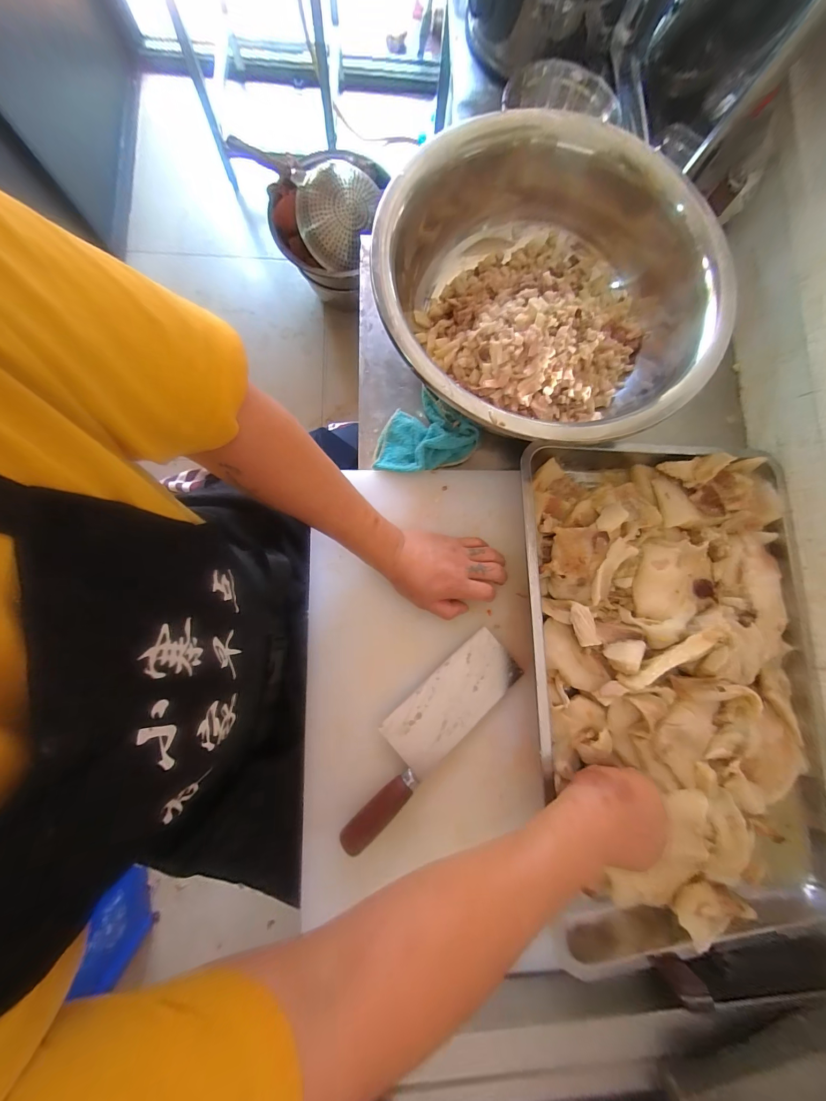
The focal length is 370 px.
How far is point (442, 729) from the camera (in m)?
0.43
